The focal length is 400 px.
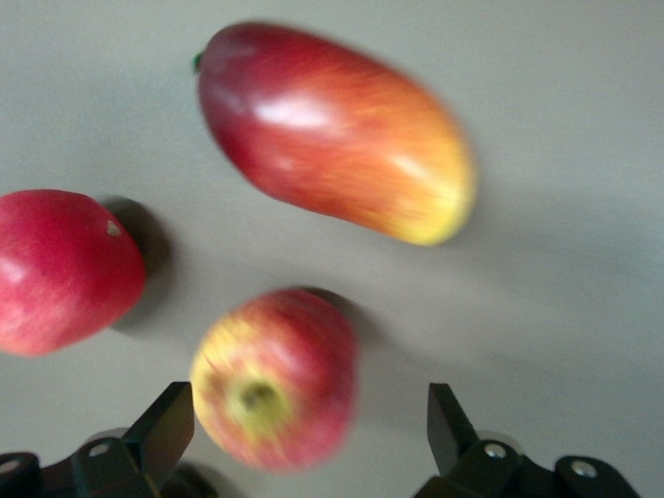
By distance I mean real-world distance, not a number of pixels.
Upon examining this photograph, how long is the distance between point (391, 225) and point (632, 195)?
0.11 metres

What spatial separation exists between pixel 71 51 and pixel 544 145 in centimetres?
24.4

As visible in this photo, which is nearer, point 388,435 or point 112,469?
point 112,469

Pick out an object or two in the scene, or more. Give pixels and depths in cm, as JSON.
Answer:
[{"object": "plain red fruit", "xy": [59, 269], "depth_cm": 16.8}, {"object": "mango", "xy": [334, 129], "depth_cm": 14.2}, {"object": "apple", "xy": [275, 380], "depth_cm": 15.5}]

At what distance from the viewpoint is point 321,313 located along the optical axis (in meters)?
0.18

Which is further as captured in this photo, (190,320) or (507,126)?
(190,320)

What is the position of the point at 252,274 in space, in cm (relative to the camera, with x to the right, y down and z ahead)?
(-4.4, 1.1, 21.7)

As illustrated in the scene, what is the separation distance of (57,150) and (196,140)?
0.09 meters

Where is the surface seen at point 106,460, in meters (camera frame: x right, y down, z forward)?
(-0.057, 0.052, 0.100)

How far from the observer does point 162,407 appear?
12.9cm

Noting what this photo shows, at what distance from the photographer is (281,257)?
8.34 inches

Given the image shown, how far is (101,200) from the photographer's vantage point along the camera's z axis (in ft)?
0.74

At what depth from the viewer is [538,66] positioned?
172mm

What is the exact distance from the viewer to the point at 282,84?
0.14m

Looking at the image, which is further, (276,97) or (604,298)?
(604,298)

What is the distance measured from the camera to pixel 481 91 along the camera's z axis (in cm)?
17.8

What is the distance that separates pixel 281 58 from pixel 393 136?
4.9 cm

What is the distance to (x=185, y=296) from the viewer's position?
0.744 ft
